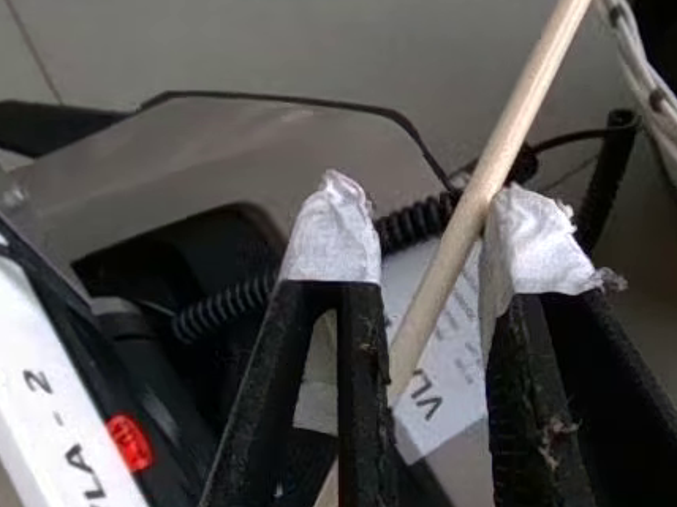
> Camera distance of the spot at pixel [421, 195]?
Measured from the camera, the spot at pixel [421, 195] is 552 mm away.
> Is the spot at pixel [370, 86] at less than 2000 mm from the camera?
Yes
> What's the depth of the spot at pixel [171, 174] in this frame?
From the viewpoint of this photo, the spot at pixel [171, 174] is 608 mm away.
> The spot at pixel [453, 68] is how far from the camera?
Measured from the camera, the spot at pixel [453, 68] is 831 mm away.
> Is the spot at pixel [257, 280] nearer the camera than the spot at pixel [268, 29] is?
Yes
